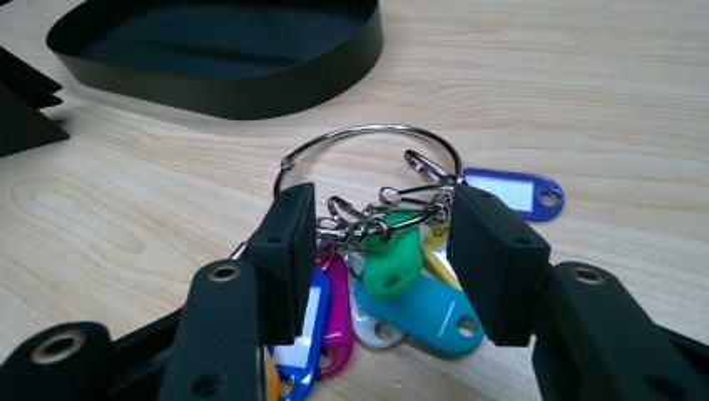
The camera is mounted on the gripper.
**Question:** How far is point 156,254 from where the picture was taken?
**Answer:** approximately 17.1 cm

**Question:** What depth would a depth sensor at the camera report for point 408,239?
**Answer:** approximately 13.0 cm

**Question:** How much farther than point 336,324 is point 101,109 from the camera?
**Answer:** approximately 13.6 cm

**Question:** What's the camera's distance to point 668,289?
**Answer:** approximately 12.5 cm

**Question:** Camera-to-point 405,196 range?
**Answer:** approximately 16.2 cm

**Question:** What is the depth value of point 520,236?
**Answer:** approximately 7.3 cm

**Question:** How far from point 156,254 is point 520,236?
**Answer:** approximately 16.1 cm

